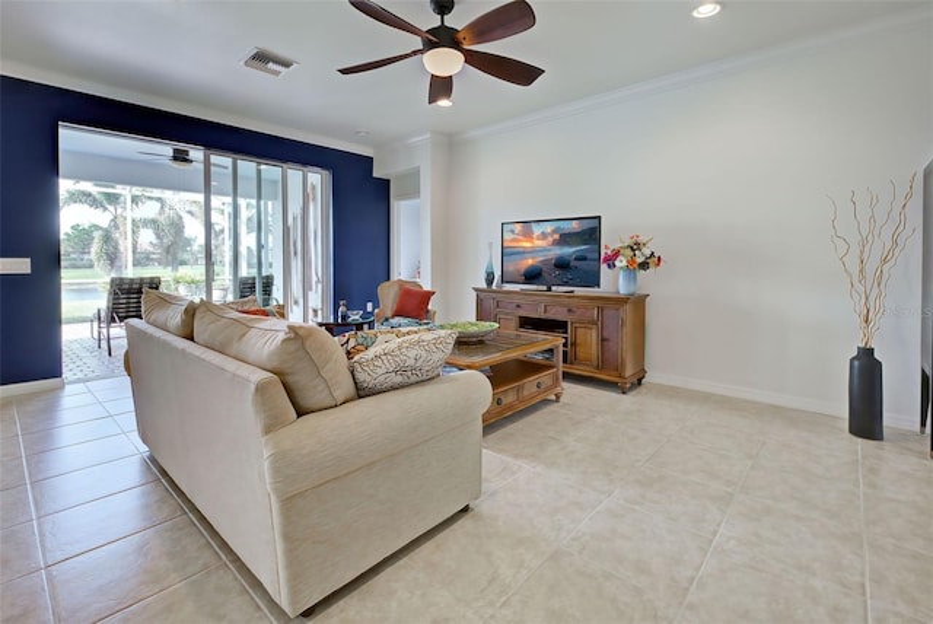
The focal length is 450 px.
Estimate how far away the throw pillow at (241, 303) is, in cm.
344.5
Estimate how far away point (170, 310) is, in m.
2.31
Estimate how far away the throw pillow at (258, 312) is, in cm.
344.7
